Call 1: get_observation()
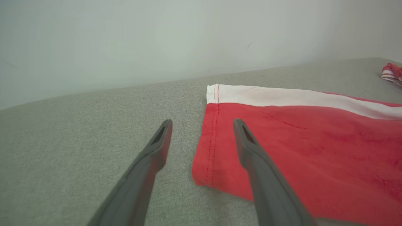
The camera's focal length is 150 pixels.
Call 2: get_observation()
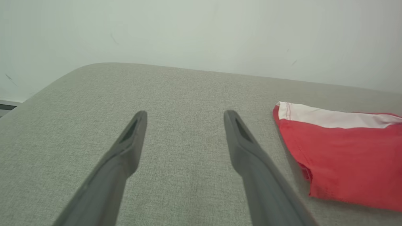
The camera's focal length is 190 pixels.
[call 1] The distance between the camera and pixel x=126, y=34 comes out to 35cm.
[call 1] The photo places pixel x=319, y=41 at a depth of 48cm.
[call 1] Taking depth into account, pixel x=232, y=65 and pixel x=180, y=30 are 19cm apart.
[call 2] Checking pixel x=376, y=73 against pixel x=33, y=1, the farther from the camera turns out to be pixel x=376, y=73.
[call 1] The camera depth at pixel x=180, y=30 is 37cm.
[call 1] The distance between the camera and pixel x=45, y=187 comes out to 14cm.
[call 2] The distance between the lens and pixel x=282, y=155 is 25cm.
